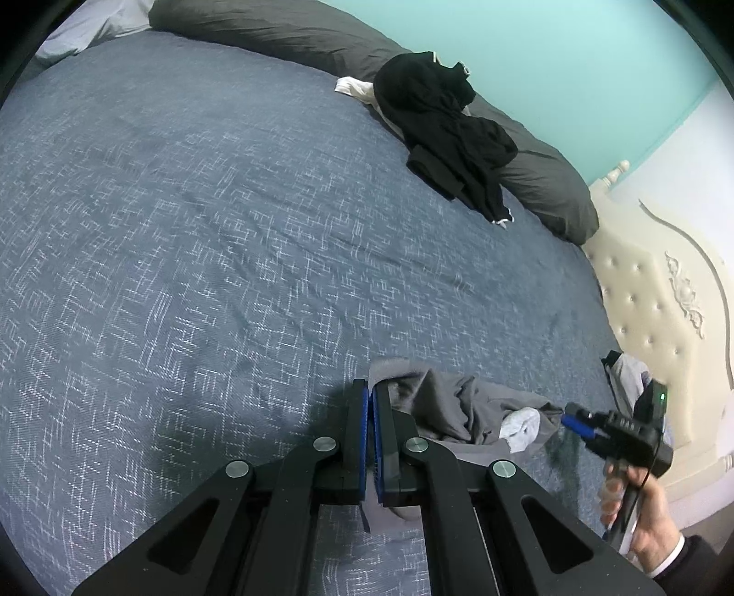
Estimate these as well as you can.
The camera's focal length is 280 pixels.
Seen from the camera, the spot at pixel (526, 97) lies further off than the spot at pixel (319, 150) by about 0.410 metres.
The camera depth at the spot at pixel (424, 185) is 0.450 metres.
From the look of it, the spot at pixel (183, 355) is 0.139 metres from the camera.
